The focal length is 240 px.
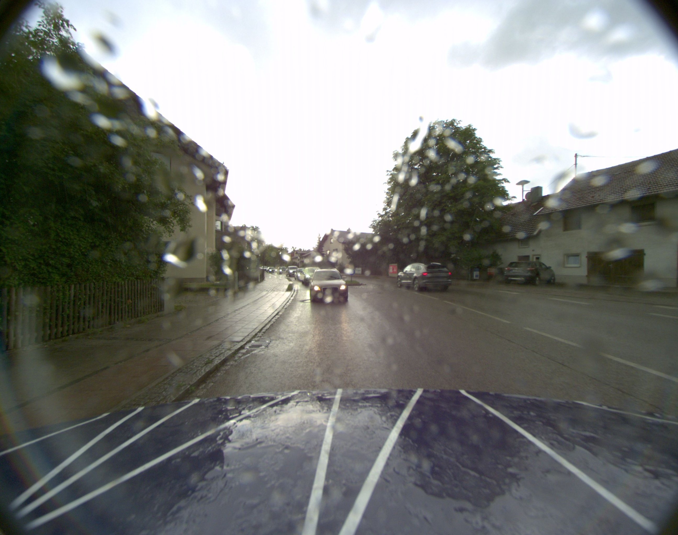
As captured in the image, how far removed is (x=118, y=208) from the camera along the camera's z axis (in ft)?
17.6

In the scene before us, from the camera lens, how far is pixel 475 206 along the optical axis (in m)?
18.2

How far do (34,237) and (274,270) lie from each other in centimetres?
5724

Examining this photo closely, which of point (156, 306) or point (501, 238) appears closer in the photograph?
point (156, 306)

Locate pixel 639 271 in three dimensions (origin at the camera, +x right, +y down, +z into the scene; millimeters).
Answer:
(17701, 78, 14077)

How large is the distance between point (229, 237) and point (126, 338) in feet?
146

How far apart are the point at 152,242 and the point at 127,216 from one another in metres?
1.60

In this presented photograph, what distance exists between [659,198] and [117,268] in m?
24.8

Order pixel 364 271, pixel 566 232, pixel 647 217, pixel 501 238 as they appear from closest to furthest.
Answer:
pixel 647 217 → pixel 566 232 → pixel 501 238 → pixel 364 271

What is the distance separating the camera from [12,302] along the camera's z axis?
148 inches

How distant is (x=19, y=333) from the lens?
3.87 meters

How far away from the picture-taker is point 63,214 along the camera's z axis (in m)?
4.31

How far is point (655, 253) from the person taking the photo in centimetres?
1354

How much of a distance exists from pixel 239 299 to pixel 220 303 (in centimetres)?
133

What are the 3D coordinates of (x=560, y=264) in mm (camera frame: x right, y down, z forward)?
(16196, -434, 17496)

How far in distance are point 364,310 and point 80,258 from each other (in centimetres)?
758

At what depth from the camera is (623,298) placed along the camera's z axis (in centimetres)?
993

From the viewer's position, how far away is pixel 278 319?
311 inches

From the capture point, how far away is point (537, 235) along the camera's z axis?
59.7ft

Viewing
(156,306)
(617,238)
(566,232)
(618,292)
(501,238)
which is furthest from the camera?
(501,238)

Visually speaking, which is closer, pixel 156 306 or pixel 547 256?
pixel 156 306

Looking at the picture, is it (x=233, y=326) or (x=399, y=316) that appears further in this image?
(x=399, y=316)

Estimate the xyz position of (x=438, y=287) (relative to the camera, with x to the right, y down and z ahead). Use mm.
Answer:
(4810, 868, 11742)
